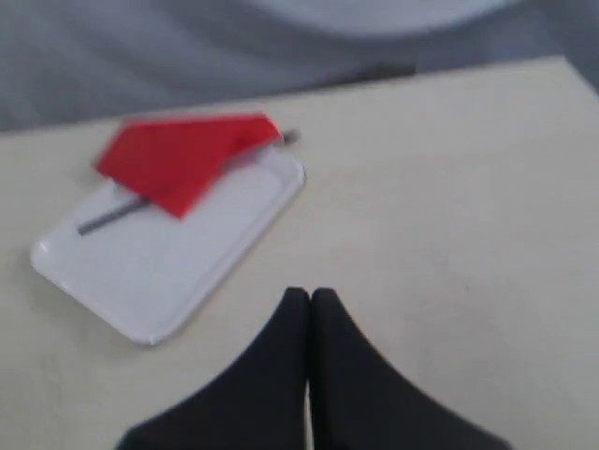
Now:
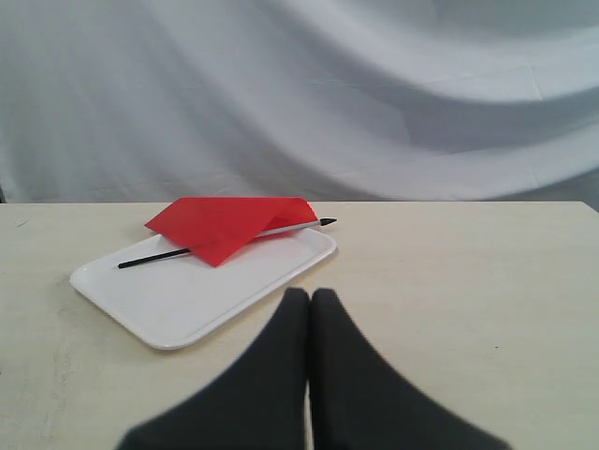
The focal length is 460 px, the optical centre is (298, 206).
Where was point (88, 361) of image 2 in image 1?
[74, 363]
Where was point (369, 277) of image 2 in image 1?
[342, 209]
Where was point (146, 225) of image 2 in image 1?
[96, 168]
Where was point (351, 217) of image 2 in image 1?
[316, 120]
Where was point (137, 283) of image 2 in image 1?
[102, 253]
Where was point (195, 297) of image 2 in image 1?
[166, 264]
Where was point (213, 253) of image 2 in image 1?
[175, 199]
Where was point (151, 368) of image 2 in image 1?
[138, 363]
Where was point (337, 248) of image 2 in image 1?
[305, 174]
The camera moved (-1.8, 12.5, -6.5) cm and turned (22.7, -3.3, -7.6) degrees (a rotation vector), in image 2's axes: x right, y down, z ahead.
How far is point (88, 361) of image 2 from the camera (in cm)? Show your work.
In image 1: (74, 363)
Lens distortion: small
Corrected for the turn = (74, 363) rotated by (-22.7, 3.3, 7.6) degrees = (21, 562)
Disparity in y = 562 − 361 = 201 px
Pixels from centre = 562 − 206 = 356 px
Depth = (focal length × move down − pixels from centre × move ahead) / disparity = (460 × 12.5 − 356 × (-6.5)) / 201 = (5750 − (-2314)) / 201 = 8064 / 201 = 40.1 cm
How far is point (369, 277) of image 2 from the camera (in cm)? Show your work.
In image 1: (342, 209)
Lens distortion: small
Corrected for the turn = (342, 209) rotated by (-22.7, 3.3, 7.6) degrees = (361, 411)
Disparity in y = 411 − 277 = 134 px
Pixels from centre = 411 − 206 = 205 px
Depth = (focal length × move down − pixels from centre × move ahead) / disparity = (460 × 12.5 − 205 × (-6.5)) / 134 = (5750 − (-1332.5)) / 134 = 7082.5 / 134 = 52.9 cm
